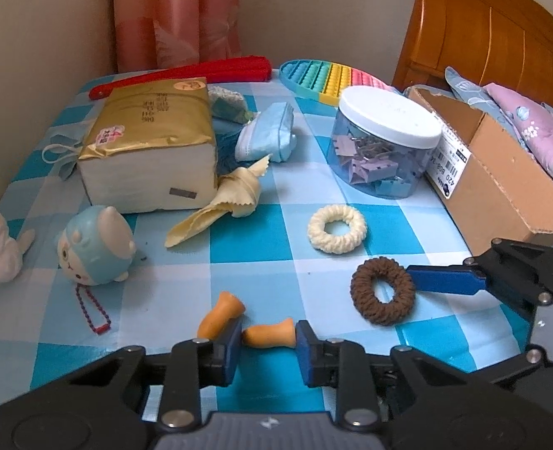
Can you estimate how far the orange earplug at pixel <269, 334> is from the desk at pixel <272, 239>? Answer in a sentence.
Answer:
They're about 8.0 centimeters apart.
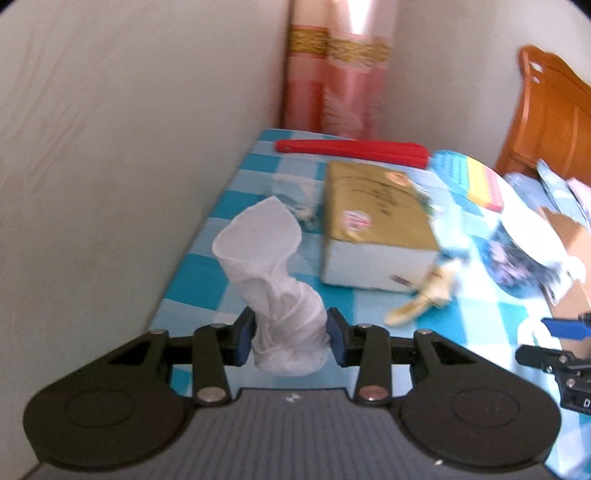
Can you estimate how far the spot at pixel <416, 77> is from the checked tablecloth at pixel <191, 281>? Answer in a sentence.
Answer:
They're about 114.9 centimeters apart.
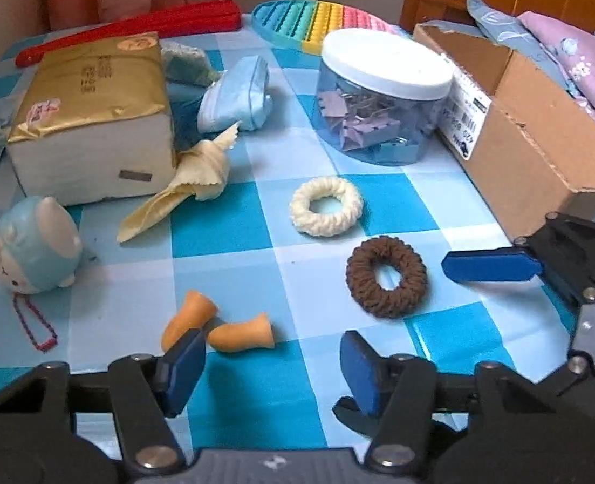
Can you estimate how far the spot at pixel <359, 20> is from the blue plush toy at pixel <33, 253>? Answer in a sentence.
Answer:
They're about 51.0 centimeters apart.
